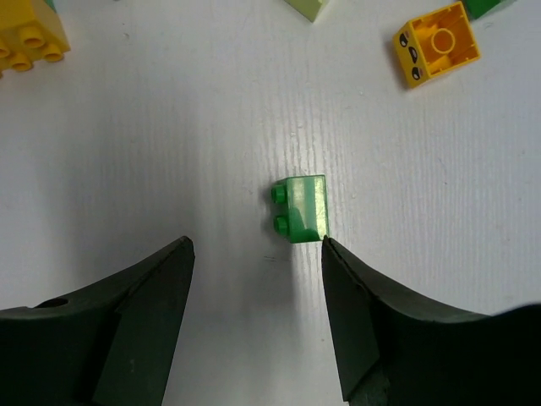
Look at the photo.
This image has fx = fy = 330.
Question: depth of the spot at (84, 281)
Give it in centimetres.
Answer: 17.8

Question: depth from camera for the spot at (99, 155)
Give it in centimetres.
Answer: 17.7

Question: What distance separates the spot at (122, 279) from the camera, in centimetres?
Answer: 9.5

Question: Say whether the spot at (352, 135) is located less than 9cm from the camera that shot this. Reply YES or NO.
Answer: NO

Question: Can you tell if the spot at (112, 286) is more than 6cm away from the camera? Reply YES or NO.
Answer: YES

